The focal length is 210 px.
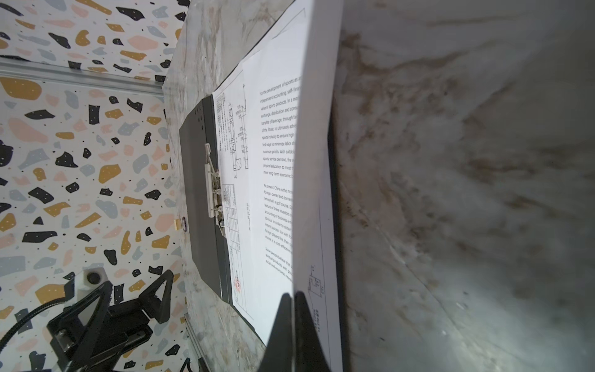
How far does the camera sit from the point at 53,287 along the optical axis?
1.807 ft

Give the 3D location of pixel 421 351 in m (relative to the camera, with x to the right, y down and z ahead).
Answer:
(0.066, 0.080, 0.107)

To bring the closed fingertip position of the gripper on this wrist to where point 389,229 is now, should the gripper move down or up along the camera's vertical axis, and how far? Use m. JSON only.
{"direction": "up", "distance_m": 0.027}

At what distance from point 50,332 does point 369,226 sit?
15.70 inches

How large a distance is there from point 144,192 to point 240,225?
0.582 m

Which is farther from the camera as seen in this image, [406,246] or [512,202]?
[406,246]

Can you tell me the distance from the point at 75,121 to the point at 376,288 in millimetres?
833

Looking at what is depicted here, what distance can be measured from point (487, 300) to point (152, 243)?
2.689 ft

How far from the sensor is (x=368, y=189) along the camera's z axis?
4.84 inches

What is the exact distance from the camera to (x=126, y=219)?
2.120 ft

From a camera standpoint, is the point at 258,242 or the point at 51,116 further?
the point at 51,116

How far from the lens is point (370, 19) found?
113 mm

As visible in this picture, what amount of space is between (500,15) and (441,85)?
0.083ft

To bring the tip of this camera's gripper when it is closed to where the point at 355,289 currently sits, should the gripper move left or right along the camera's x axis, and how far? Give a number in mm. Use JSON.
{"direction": "right", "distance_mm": 42}

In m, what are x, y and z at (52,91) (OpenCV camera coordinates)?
(-0.643, -0.231, 0.554)

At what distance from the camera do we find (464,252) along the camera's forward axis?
0.089 metres

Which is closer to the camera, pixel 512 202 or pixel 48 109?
pixel 512 202

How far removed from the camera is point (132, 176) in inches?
25.88

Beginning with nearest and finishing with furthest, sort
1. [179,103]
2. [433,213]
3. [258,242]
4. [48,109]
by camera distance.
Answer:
1. [433,213]
2. [258,242]
3. [179,103]
4. [48,109]

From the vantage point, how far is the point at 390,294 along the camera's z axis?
11.8cm

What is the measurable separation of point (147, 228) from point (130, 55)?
47.0cm

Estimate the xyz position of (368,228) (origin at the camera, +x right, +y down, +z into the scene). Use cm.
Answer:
(4.5, 2.5, 12.5)

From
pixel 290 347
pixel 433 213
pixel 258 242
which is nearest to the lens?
pixel 290 347

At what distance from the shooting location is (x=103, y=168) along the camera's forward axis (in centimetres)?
61.6

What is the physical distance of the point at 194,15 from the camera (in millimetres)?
349

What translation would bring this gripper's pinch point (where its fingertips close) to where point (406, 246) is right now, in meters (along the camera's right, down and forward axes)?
(0.060, -0.020, 0.014)

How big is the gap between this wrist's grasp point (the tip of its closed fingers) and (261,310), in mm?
176
